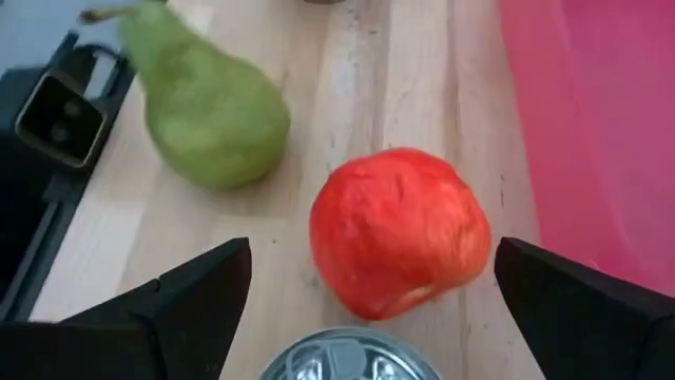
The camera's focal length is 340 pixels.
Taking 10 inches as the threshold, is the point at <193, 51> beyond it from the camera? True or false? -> false
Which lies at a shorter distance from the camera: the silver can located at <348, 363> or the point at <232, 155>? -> The silver can located at <348, 363> sits closer.
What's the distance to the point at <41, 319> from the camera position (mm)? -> Estimated at 190 millimetres.
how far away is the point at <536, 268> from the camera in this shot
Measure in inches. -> 3 inches, roughly.
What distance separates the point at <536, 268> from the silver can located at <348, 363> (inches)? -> About 3 inches.
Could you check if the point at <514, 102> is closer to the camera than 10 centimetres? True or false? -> false
